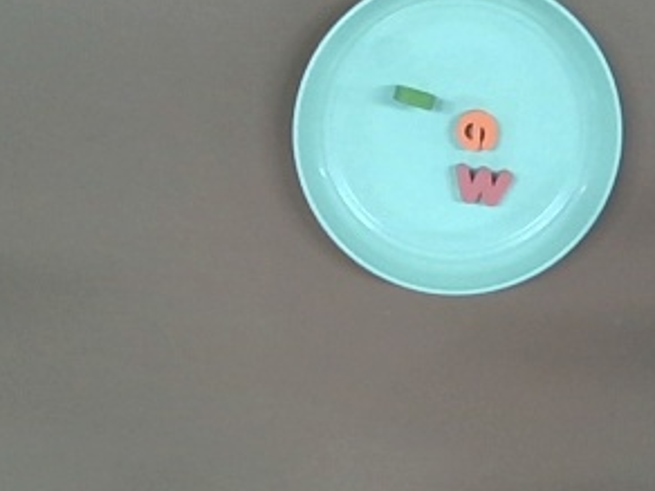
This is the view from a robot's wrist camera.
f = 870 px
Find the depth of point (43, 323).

about 61.0 centimetres

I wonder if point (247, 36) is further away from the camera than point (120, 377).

no

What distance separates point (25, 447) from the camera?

about 64.3 centimetres

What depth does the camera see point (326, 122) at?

about 53.6 centimetres

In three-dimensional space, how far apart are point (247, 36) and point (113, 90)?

about 9.0 centimetres

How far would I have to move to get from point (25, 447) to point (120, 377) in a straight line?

about 8.9 centimetres

